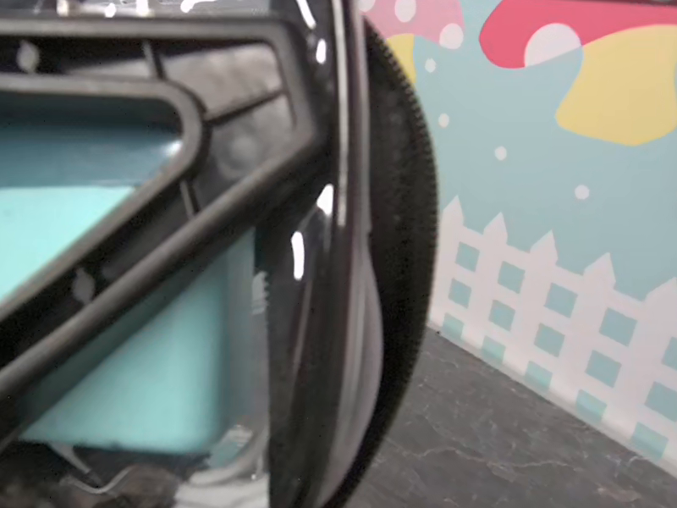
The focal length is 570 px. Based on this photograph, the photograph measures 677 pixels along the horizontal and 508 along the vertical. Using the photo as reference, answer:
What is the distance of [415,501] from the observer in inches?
21.39

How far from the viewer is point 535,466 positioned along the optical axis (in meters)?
0.600

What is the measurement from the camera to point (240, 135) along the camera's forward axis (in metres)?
0.061

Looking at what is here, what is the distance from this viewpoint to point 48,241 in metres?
0.065

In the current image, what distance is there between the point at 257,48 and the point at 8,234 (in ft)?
0.124

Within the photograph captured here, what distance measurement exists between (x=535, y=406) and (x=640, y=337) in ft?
0.402

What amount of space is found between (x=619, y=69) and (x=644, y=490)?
369 millimetres

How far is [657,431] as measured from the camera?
25.82 inches

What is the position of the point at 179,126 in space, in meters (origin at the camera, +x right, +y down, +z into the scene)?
(-0.018, -0.013, 0.061)

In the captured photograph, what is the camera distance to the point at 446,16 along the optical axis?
0.709 m

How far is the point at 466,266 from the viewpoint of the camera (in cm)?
77.5

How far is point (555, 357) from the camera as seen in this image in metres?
0.716

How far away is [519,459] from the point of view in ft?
1.990

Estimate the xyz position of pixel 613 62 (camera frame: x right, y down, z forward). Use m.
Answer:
(0.252, -0.170, 0.598)

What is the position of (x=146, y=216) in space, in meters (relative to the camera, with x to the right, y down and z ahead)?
(-0.021, -0.004, 0.059)
